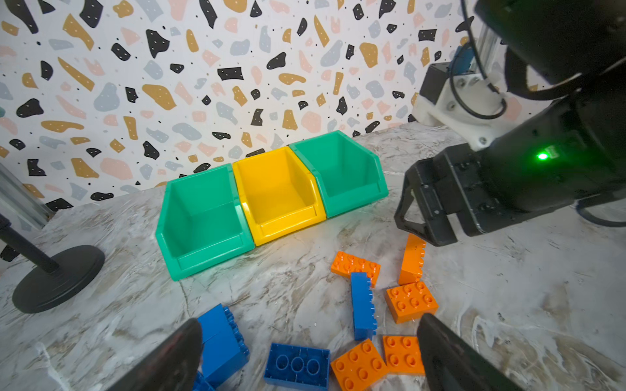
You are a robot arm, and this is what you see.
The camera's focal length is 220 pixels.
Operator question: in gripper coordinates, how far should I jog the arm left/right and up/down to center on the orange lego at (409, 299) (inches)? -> Move 4.6 inches right and 4.7 inches down.
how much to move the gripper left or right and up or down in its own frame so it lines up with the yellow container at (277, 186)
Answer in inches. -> It's 2.8 inches left and 3.9 inches down.
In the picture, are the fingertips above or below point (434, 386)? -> In the picture, the fingertips are above point (434, 386).
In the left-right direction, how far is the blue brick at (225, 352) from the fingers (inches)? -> From here, 3.4 inches left.
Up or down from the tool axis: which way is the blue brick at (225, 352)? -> Move the gripper down.
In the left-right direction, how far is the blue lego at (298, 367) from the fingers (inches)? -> From here, 0.4 inches left.
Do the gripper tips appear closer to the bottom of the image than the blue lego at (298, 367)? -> No.
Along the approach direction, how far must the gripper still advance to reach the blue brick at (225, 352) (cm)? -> 7.3 centimetres in the pointing direction.
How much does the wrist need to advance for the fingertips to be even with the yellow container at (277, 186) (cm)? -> 38.4 centimetres forward.
